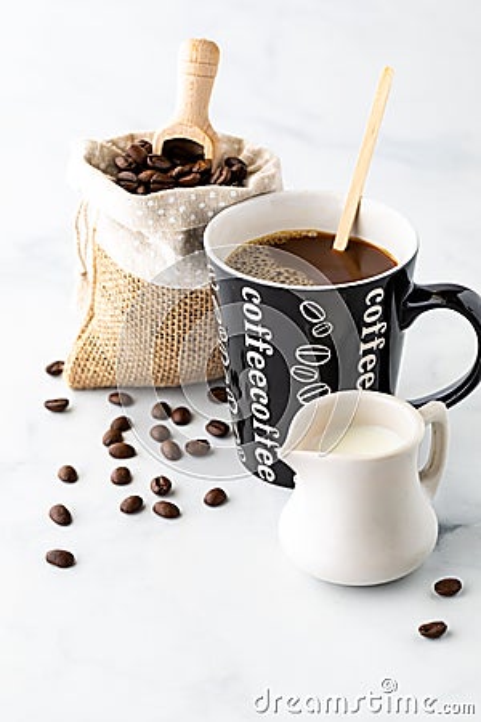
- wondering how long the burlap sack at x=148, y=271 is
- 4.5 inches.
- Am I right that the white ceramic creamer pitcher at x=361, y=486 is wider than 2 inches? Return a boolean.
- True
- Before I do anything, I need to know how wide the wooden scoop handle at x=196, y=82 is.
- 0.6 inches.
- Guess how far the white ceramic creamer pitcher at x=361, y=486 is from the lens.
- 35.7 inches.
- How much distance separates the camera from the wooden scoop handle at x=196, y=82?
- 40.0 inches.
